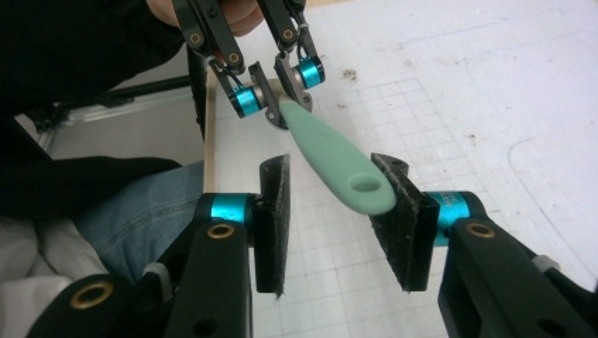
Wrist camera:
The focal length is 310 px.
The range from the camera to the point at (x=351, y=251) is 24.9 cm.
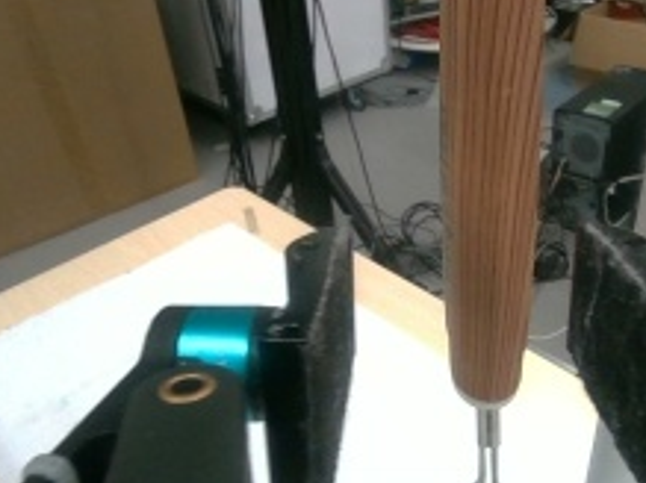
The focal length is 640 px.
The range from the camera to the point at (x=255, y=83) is 224.0 cm.
